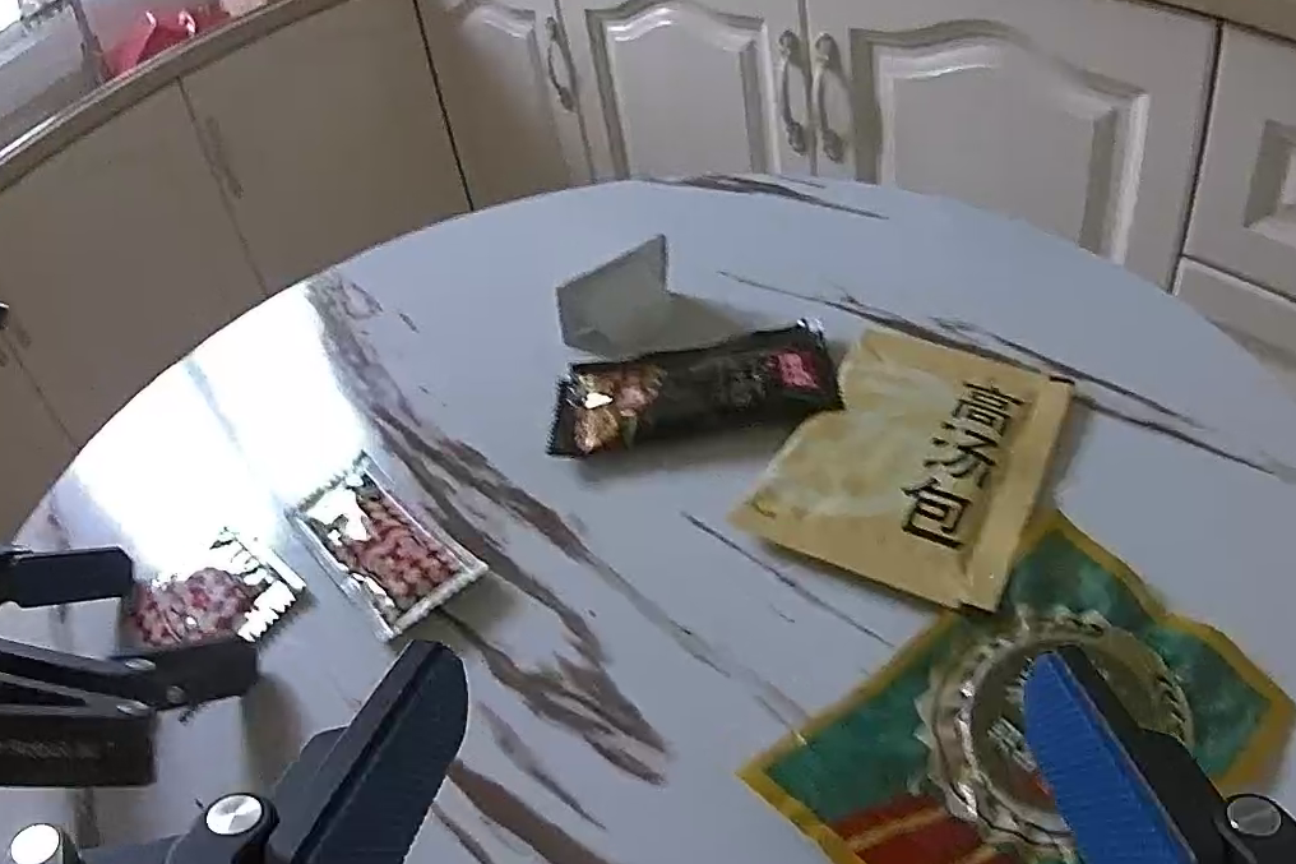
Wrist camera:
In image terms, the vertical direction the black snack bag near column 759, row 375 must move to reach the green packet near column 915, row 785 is down.
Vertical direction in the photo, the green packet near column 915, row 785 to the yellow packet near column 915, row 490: up.
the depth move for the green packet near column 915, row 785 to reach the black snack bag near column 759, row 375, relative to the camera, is farther
